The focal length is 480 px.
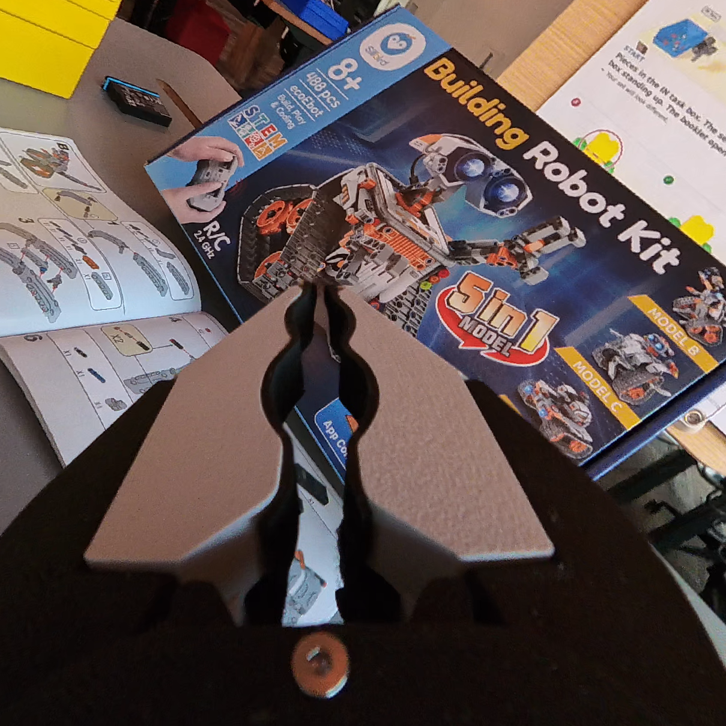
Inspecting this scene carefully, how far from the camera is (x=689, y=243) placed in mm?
262

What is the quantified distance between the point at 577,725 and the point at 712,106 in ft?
1.385

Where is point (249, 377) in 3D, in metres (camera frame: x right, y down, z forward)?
(-0.023, 0.003, 0.095)

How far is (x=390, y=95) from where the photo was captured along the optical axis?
31.3 centimetres

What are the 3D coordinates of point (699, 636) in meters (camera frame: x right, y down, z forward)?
(0.038, 0.031, 0.062)

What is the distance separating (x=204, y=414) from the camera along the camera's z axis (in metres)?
0.086

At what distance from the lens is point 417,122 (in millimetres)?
303

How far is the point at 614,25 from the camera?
0.353 m

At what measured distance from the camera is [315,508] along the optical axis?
0.264m

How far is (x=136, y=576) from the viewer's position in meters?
0.063

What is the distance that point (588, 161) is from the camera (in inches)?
11.12

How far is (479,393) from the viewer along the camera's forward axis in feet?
0.311

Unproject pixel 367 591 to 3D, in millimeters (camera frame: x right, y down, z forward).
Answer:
(0, 108, 240)
